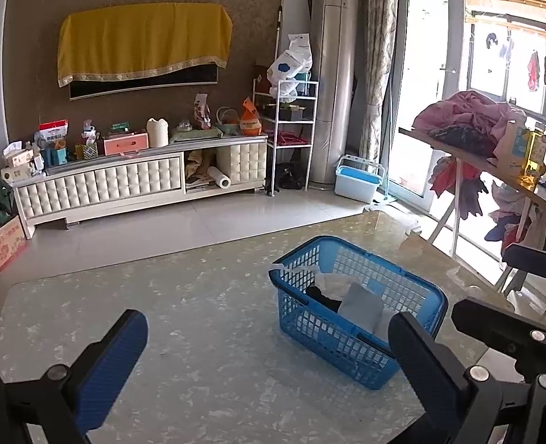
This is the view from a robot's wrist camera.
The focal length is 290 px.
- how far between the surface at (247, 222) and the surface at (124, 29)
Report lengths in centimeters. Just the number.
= 146.8
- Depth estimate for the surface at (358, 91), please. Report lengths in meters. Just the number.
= 2.052
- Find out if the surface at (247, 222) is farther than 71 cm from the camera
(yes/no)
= Yes
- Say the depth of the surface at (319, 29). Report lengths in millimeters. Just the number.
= 1697
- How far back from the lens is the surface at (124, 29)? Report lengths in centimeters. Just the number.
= 128.2
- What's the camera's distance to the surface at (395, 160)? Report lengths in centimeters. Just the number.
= 213.3
